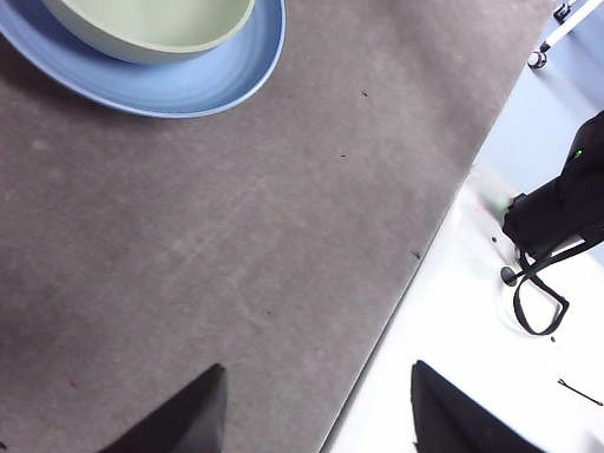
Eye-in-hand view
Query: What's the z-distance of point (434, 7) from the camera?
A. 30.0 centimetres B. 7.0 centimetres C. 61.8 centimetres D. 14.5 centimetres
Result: C. 61.8 centimetres
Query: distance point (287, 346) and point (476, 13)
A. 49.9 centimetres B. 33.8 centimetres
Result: A. 49.9 centimetres
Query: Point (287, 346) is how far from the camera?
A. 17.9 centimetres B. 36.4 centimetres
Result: B. 36.4 centimetres
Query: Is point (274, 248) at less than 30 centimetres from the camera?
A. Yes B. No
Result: B. No
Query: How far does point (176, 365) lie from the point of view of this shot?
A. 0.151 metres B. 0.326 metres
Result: B. 0.326 metres
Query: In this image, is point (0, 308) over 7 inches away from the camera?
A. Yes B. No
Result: A. Yes
